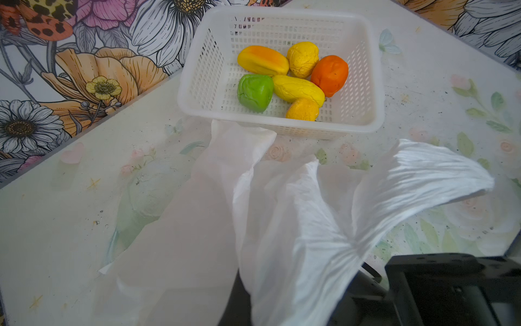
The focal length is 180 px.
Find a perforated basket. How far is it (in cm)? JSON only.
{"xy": [234, 27], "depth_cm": 42.7}
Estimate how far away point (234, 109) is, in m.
0.433
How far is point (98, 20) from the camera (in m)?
0.338
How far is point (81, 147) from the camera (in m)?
0.419
